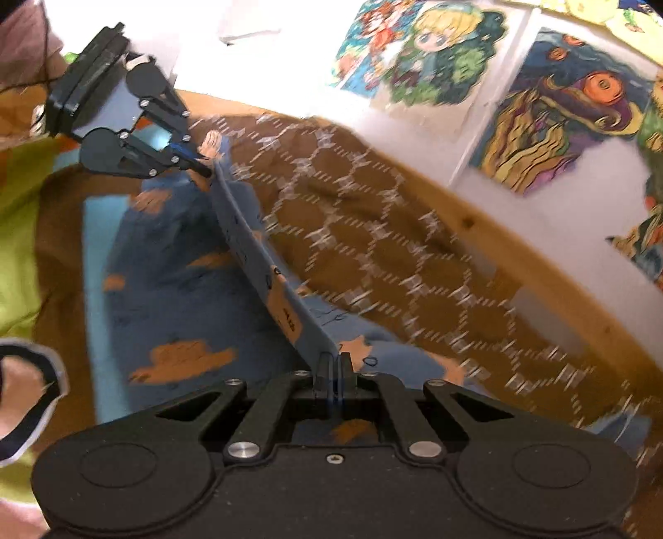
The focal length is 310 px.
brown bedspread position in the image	(x=373, y=232)
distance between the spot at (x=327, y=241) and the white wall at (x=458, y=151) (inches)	13.6
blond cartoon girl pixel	(x=431, y=50)
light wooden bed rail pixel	(x=535, y=265)
